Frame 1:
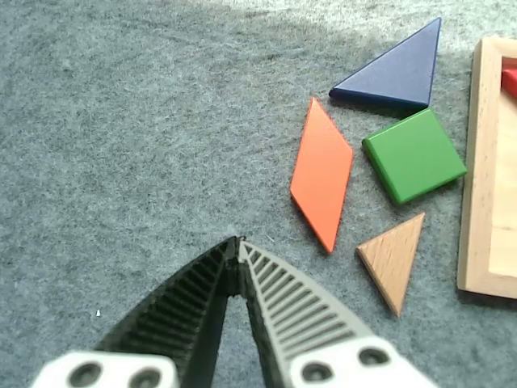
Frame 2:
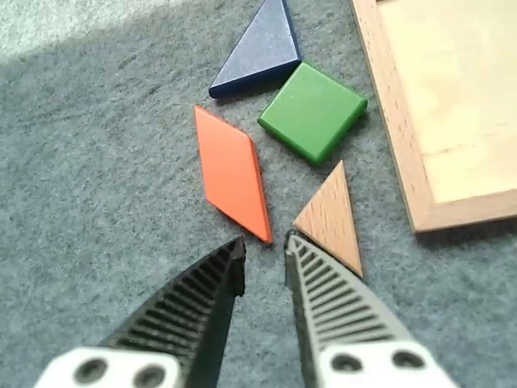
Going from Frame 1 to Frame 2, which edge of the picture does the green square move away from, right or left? right
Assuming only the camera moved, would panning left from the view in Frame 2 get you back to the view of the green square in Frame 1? yes
